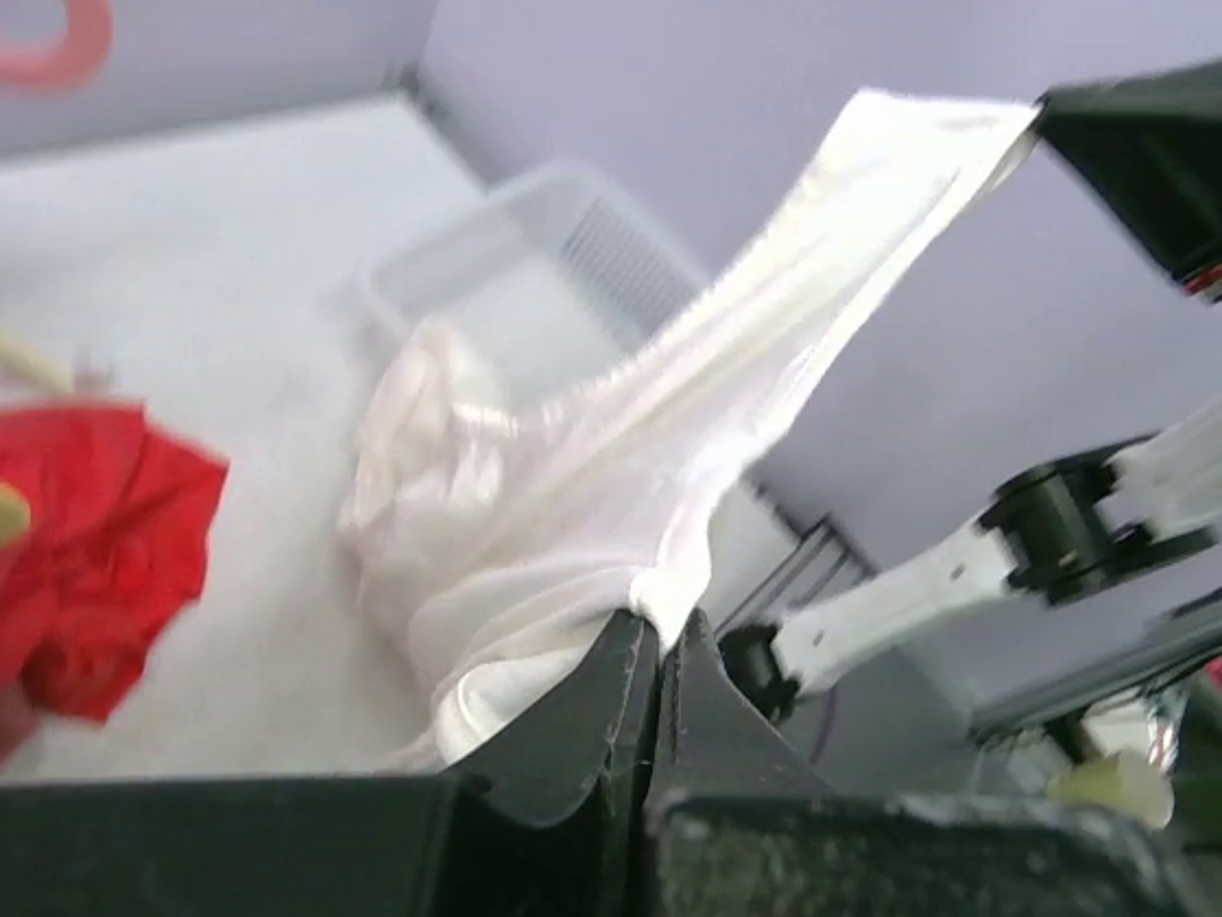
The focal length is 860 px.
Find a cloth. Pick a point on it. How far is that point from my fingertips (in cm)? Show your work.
Where the fingertips would meet: pixel (665, 624), depth ~ 14.9 cm
Cloth: pixel (110, 560), depth ~ 58.1 cm
Ahead = object depth - fingertip depth = 58.1 - 14.9 = 43.2 cm
Right of the fingertips ~ -39.5 cm
Down from the fingertips ~ 0.7 cm
Straight-line distance = sqrt(ahead**2 + right**2 + down**2) = sqrt(43.2**2 + (-39.5)**2 + 0.7**2) = 58.5 cm
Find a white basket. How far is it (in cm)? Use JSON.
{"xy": [559, 276], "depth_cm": 98.8}
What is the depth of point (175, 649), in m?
0.61
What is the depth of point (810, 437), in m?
0.98
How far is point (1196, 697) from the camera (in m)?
1.30
